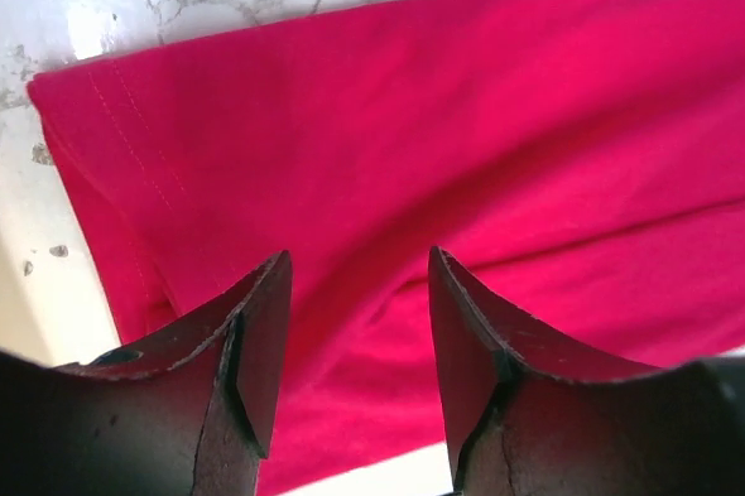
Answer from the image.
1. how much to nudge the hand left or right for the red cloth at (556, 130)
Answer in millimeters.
right 81
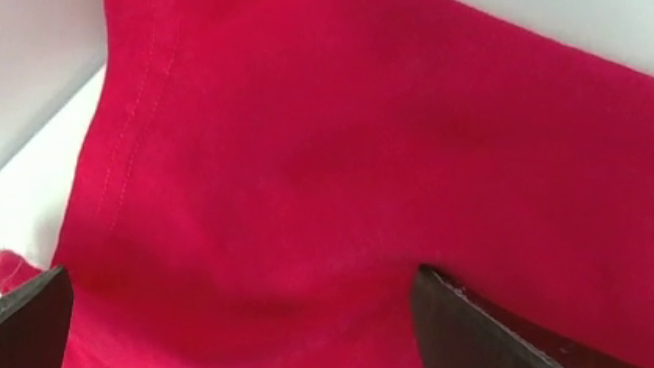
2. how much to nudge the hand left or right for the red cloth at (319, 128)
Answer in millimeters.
right 21
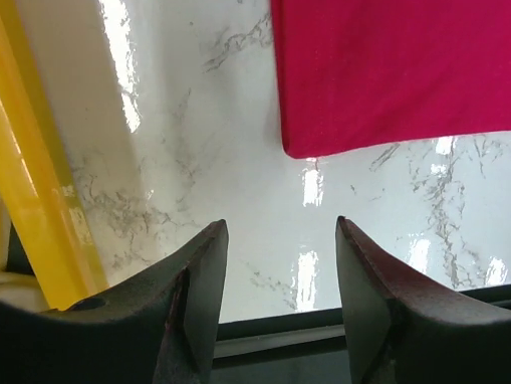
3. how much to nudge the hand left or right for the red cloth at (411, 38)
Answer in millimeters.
right 57
